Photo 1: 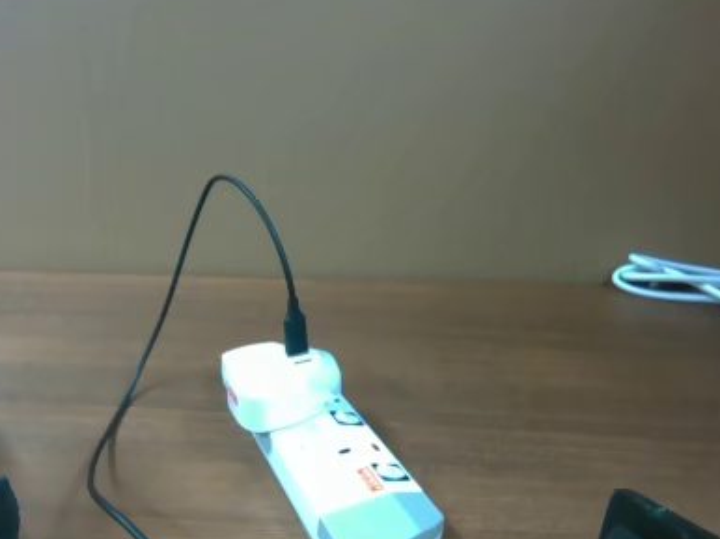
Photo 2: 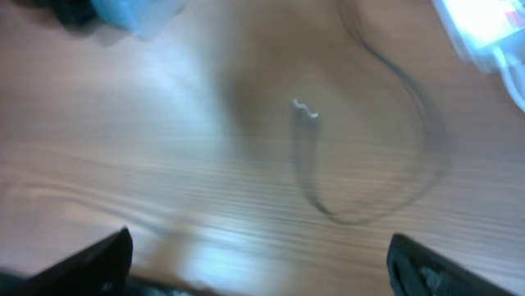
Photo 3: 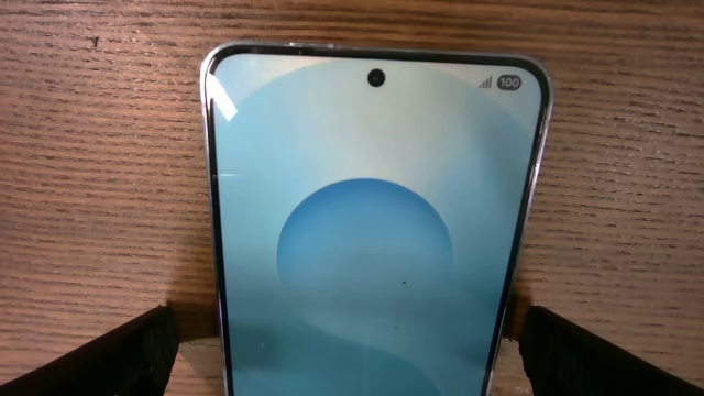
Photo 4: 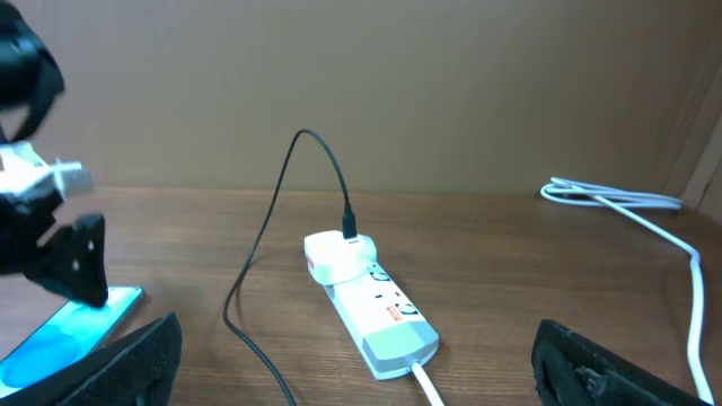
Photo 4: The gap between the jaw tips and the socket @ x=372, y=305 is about 257 millimetres.
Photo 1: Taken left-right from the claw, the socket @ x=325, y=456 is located 8 millimetres right.
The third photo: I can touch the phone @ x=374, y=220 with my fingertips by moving 6 millimetres right, 30 millimetres up and 3 millimetres forward.
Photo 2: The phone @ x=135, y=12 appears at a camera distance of 227 millimetres.
